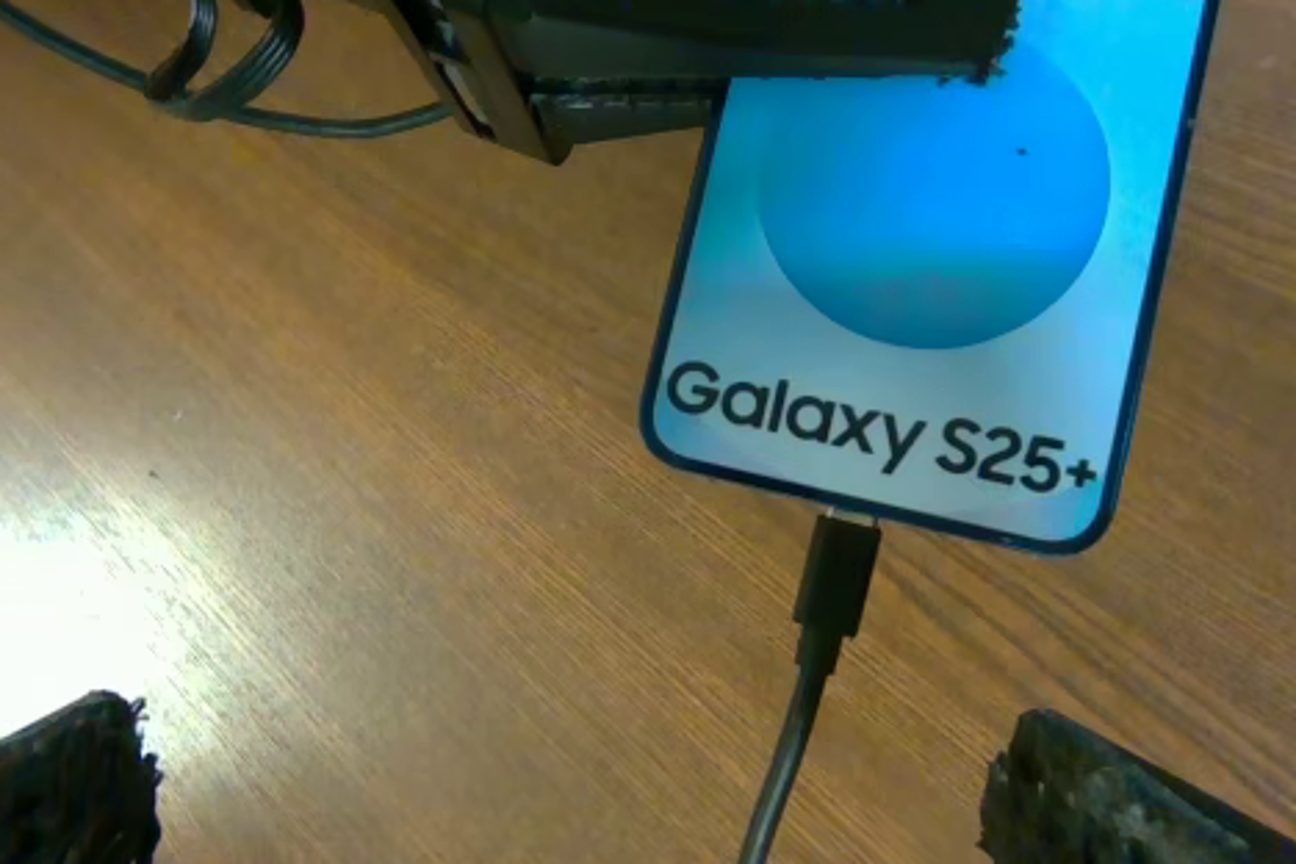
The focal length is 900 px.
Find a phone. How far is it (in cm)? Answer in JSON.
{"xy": [920, 228], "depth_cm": 14.4}
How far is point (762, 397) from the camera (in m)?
0.146
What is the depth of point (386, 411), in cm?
38.6
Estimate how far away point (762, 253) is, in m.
0.148
